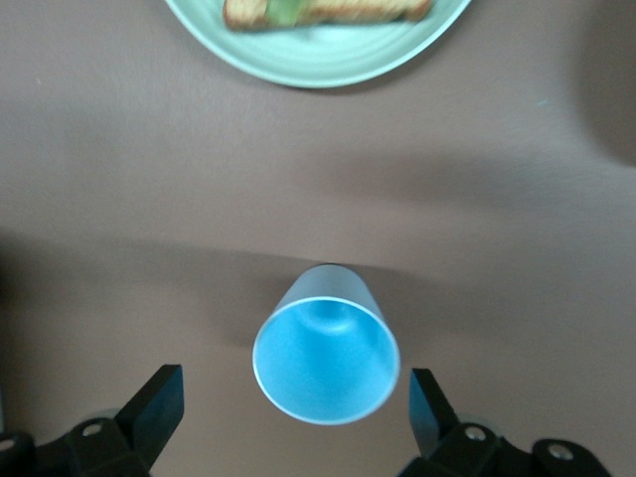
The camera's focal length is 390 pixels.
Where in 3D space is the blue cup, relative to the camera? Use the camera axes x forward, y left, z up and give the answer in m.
0.263, -0.003, -0.079

